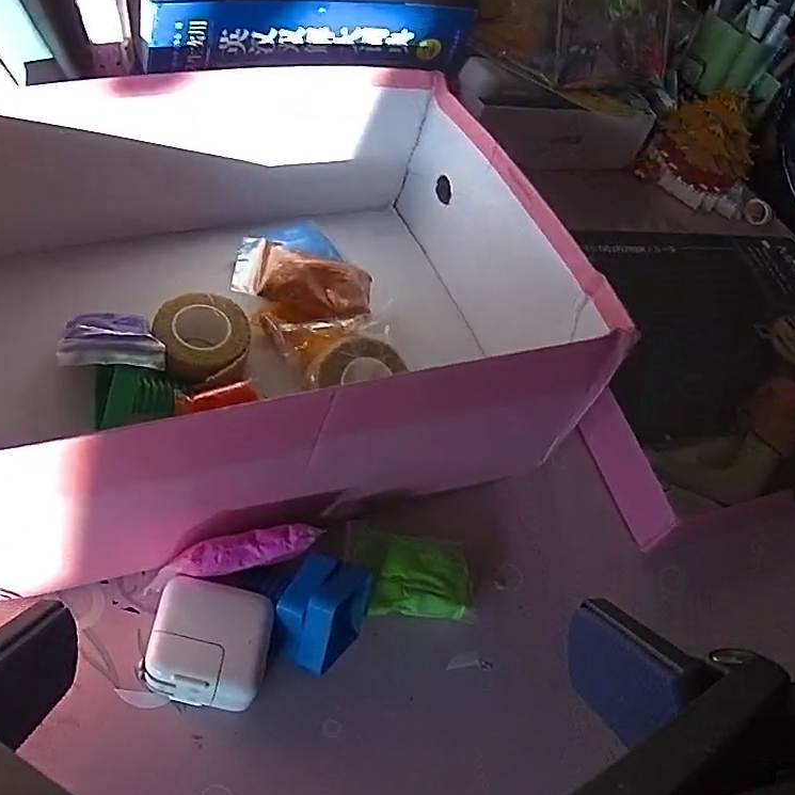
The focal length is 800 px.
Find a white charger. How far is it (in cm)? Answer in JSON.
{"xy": [207, 651], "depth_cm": 28.9}
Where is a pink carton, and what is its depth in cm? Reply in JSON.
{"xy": [100, 194], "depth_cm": 40.7}
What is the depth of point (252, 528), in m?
0.334
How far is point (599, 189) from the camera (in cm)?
58.4
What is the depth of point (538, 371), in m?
0.313
